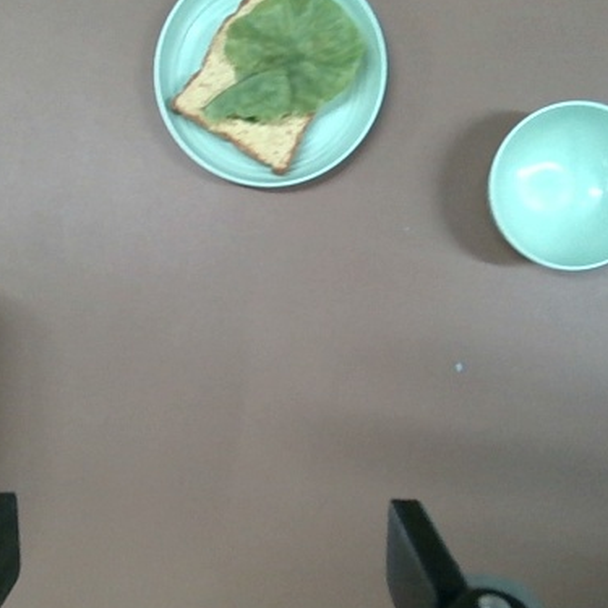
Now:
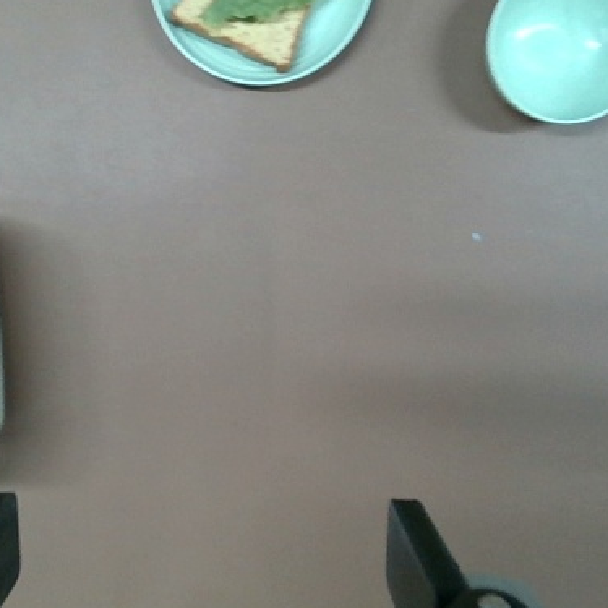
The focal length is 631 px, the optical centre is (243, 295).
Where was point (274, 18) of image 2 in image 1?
[276, 121]
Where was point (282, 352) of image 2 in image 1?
[243, 461]
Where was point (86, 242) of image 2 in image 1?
[54, 319]
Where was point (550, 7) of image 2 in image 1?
[556, 148]
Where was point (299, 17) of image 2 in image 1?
[301, 123]
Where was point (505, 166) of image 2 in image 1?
[495, 299]
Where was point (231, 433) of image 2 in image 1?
[178, 540]
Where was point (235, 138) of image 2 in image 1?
[222, 234]
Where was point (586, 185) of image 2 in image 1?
[576, 330]
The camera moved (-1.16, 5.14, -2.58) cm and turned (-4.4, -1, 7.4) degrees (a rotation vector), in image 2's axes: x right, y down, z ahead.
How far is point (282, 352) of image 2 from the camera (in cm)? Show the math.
Same point in image 1: (243, 461)
Lens distortion: small
Without the rotation = (243, 461) rotated by (4.4, 1, -7.4) degrees = (272, 408)
Shift in y = 408 − 352 = 56 px
Pixels from centre = 408 − 295 = 113 px
Depth = (focal length × move down − pixels from centre × move ahead) / shift = (631 × 5.14 − 113 × (-2.58)) / 56 = (3243.34 − (-291.54)) / 56 = 3534.88 / 56 = 63.1 cm
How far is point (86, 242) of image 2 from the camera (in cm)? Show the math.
Same point in image 1: (54, 319)
Lens distortion: small
Without the rotation = (54, 319) rotated by (4.4, 1, -7.4) degrees = (68, 294)
Shift in y = 294 − 242 = 52 px
Pixels from centre = 294 − 295 = -1 px
Depth = (focal length × move down − pixels from centre × move ahead) / shift = (631 × 5.14 − (-1) × (-2.58)) / 52 = (3243.34 − 2.58) / 52 = 3240.76 / 52 = 62.3 cm
